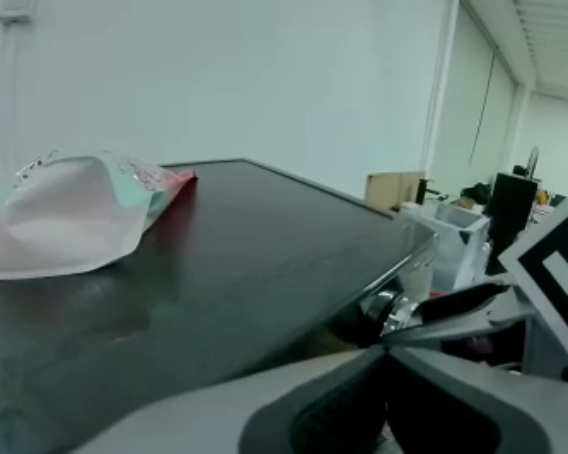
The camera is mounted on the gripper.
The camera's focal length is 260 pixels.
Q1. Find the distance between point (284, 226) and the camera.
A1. About 0.26 metres.

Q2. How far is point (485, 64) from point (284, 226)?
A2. Best guess: 3.27 metres.

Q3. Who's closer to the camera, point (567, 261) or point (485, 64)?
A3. Point (567, 261) is closer to the camera.

